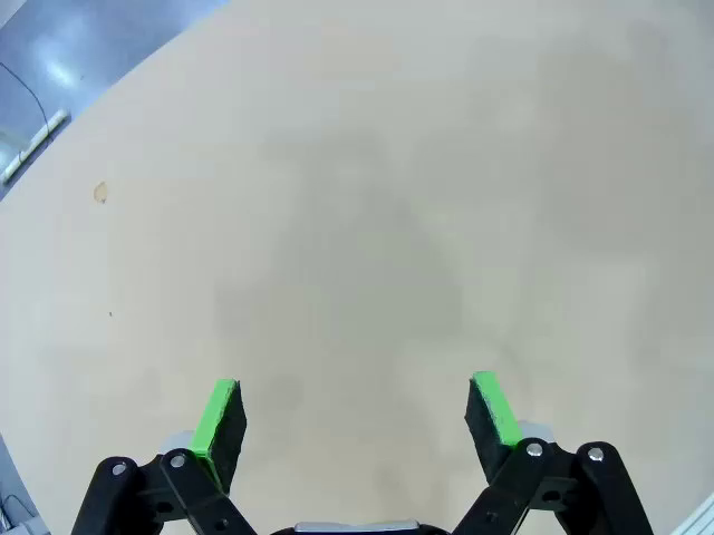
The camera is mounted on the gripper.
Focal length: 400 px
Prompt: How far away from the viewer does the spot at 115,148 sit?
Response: approx. 11.6 inches

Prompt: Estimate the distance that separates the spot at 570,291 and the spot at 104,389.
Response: approx. 13.9 inches

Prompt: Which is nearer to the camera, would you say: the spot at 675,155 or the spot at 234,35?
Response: the spot at 675,155

